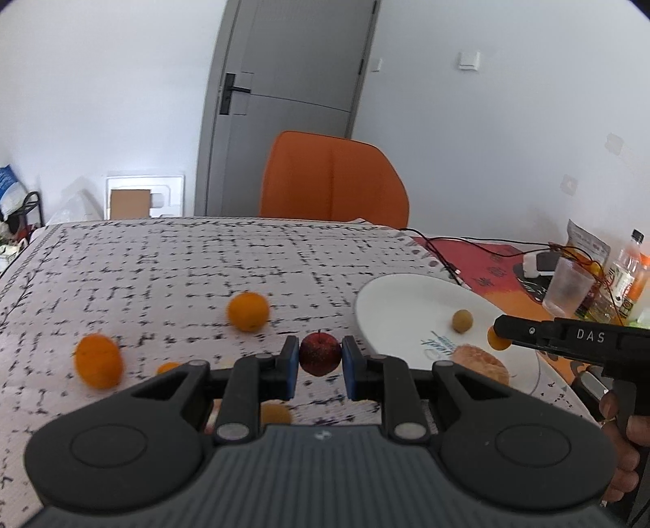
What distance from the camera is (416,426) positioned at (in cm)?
6.1

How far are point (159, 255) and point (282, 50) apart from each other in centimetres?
151.5

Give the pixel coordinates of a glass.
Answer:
[567,286]

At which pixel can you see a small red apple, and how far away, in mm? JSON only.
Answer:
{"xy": [320, 353], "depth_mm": 130}

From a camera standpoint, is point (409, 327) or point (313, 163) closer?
point (409, 327)

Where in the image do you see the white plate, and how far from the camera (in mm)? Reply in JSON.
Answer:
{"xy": [390, 301], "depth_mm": 321}

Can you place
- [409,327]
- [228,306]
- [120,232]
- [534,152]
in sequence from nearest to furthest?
[228,306] < [409,327] < [120,232] < [534,152]

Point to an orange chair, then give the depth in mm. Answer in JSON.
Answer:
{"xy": [333, 179], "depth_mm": 842}

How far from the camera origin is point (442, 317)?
33.5cm

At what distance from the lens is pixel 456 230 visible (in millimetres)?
1056

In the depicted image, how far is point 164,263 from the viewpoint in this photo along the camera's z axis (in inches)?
13.13

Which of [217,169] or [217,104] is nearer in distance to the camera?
[217,104]

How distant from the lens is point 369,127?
1.539m

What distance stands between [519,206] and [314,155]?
0.654m

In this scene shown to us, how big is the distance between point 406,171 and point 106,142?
1.556 meters

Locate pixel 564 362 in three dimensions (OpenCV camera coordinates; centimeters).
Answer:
(34.7, 13.1, 31.4)

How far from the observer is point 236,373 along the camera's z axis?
0.086 m

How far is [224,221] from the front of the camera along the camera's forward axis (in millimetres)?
485

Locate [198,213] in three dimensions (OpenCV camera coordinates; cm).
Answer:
(-70.5, -32.8, 159.7)

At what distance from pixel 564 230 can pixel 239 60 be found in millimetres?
1609

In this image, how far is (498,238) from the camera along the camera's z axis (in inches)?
34.62
